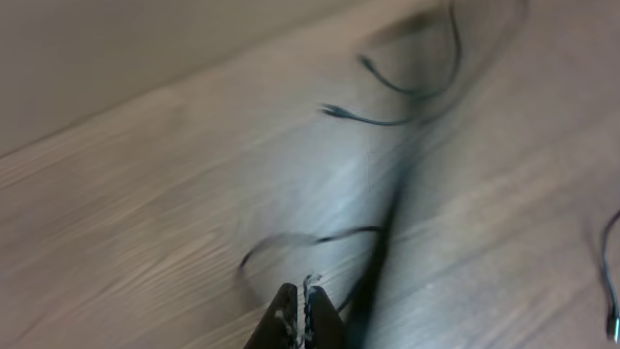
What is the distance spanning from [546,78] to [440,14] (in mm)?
201

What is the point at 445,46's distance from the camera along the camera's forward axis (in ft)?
1.869

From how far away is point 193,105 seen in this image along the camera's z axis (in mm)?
544

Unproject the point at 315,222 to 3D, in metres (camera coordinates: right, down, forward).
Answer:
(0.008, 0.069, 0.490)

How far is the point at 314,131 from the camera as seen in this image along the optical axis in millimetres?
529

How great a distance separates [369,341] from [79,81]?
0.556 metres

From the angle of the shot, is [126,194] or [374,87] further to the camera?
[374,87]

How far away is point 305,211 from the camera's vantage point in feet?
1.623

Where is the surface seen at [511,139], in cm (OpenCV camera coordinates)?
(30.7, -5.4, 52.3)

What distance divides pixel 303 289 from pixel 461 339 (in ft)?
0.718

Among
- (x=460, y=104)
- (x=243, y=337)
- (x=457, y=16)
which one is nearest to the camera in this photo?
(x=243, y=337)

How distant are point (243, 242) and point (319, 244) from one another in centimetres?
10.9

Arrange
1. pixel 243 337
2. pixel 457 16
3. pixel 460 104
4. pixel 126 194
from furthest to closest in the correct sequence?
1. pixel 457 16
2. pixel 460 104
3. pixel 126 194
4. pixel 243 337

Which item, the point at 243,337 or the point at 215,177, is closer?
the point at 243,337

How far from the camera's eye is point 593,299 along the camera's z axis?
1.502 ft

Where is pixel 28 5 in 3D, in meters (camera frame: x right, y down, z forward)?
(-0.387, -0.232, 0.465)

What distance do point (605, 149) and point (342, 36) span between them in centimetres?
44.3

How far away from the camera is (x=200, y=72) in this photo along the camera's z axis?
0.559m

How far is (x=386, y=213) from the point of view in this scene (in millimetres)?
493

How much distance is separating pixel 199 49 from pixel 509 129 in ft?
1.637

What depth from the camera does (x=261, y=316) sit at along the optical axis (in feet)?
1.490

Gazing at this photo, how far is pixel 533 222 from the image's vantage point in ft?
1.599

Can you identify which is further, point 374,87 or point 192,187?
point 374,87
